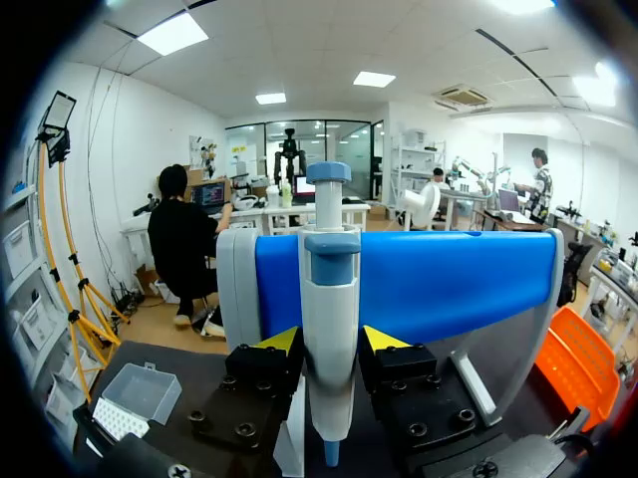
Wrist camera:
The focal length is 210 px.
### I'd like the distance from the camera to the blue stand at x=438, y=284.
0.4 feet

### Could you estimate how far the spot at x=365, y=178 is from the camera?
18.3 feet

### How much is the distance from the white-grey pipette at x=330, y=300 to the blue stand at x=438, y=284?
0.2 feet

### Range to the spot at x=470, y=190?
9.4 feet

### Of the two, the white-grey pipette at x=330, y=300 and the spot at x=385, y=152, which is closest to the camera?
The white-grey pipette at x=330, y=300

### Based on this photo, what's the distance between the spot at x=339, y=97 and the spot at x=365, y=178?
8.0 feet

